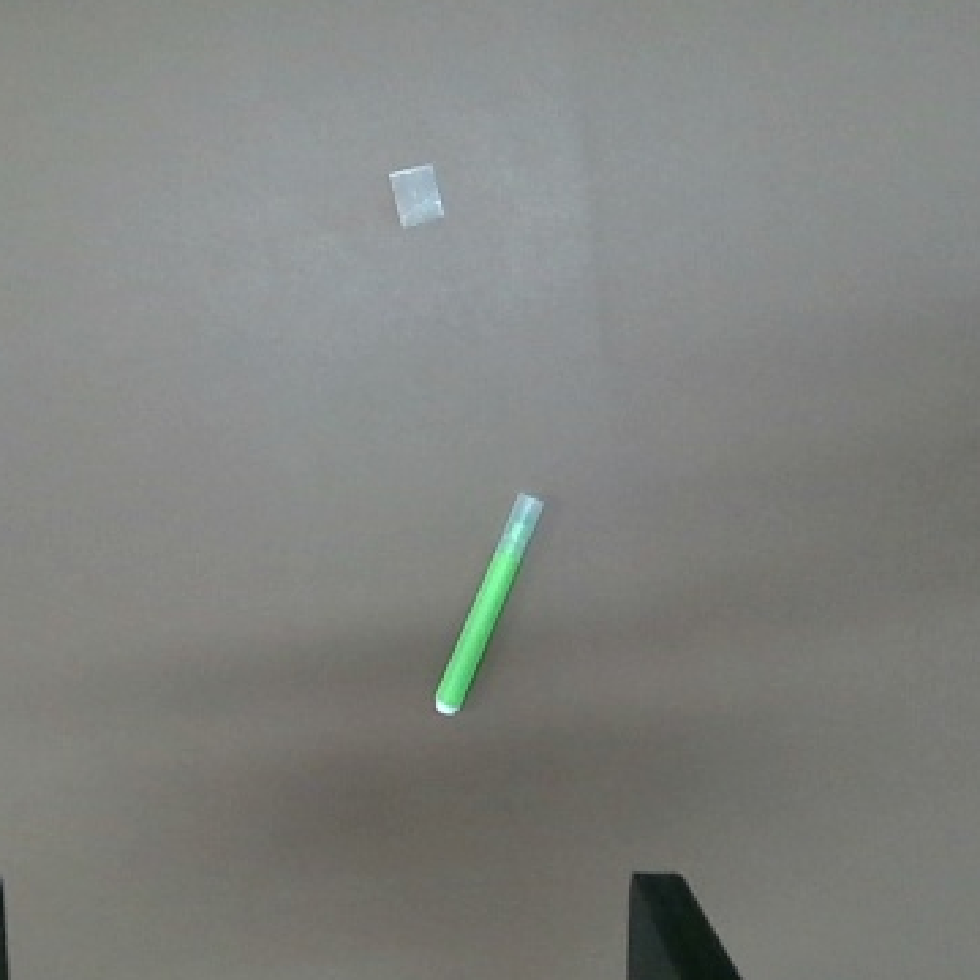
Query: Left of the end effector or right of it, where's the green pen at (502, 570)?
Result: right
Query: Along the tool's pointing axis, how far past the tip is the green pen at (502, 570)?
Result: 42.1 cm
